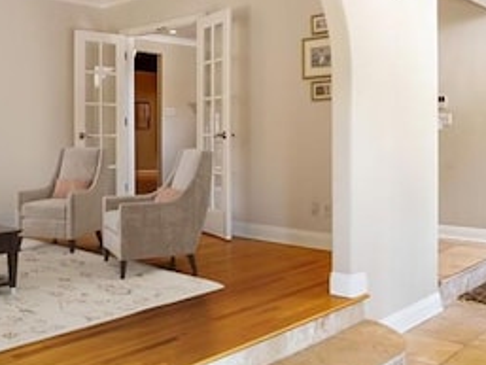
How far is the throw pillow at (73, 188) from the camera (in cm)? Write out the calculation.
Opposite edges: (53, 188), (90, 187)
Physical size ~ 32.8 cm
Size in the image = sqrt((90 - 53)**2 + (188 - 187)**2) = 37 px
Focal length ~ 610 px
Distance = focal length * physical size / size in the image = 610 * 32.8 / 37 = 540.8 cm
